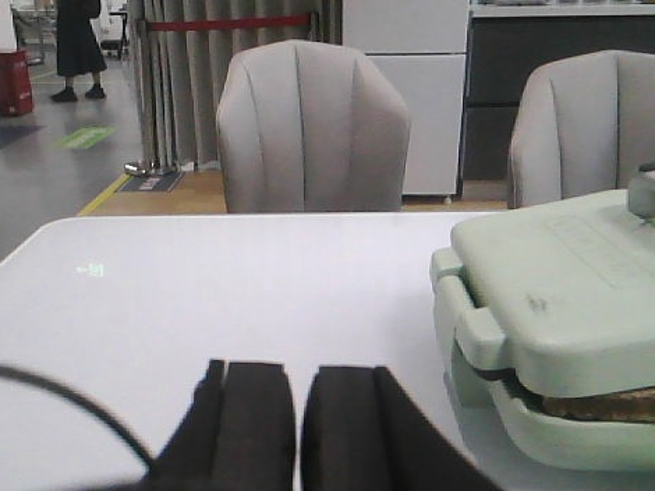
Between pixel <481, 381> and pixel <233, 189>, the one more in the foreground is pixel <481, 381>.
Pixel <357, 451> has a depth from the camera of 9cm.
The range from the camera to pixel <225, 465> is 9cm.
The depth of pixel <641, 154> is 138cm.
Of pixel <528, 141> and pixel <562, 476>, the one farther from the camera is pixel <528, 141>.
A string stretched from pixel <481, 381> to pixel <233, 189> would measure 126cm.
